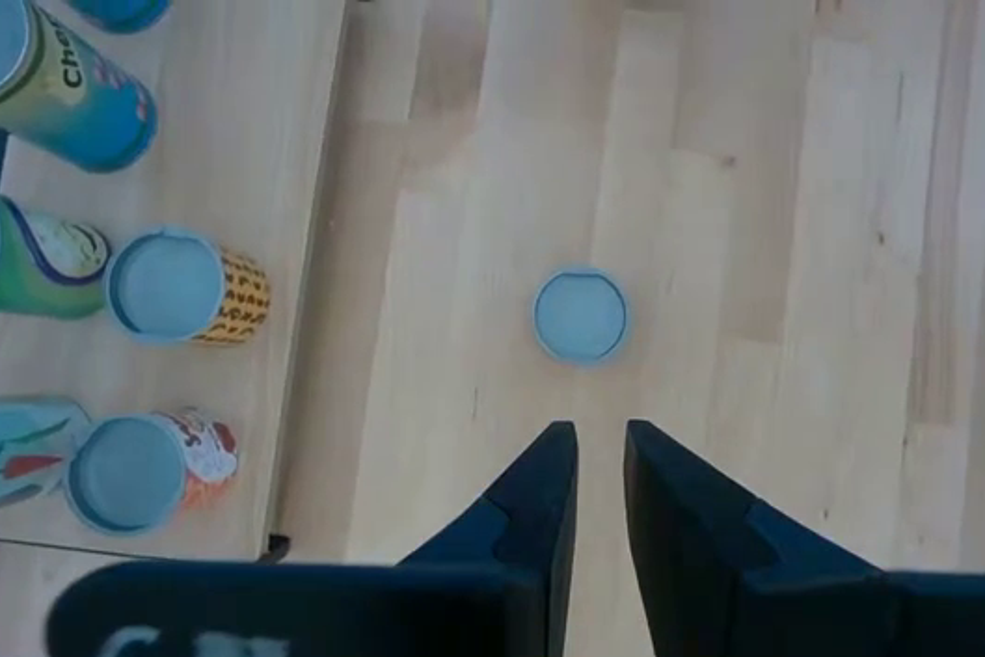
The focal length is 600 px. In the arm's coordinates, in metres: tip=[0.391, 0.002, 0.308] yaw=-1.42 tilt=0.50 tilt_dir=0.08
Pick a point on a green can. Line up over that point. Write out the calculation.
Green can: pixel (23, 259)
Where the gripper would land: (539, 436)
Gap right in the picture ≈ -0.270 m
Gap up in the picture ≈ 0.092 m
Picture right, in the arm's axes = (cos(yaw), sin(yaw)) = (cos(-1.42), sin(-1.42)) = (0.150, -0.989)
Picture up, in the arm's axes = (-sin(yaw), cos(yaw)) = (0.989, 0.150)
Move = gap right · picture right + gap up · picture up = -0.270 · (0.150, -0.989) + 0.092 · (0.989, 0.150) = (0.050, 0.281) m
Target = tip + move = (0.391, 0.002) + (0.050, 0.281) = (0.441, 0.283) m
Distance to move = √(0.050² + 0.281²) = 0.285 m
Lined up to begin with (within 0.02 m)? 0.285 ≥ 0.02, so no
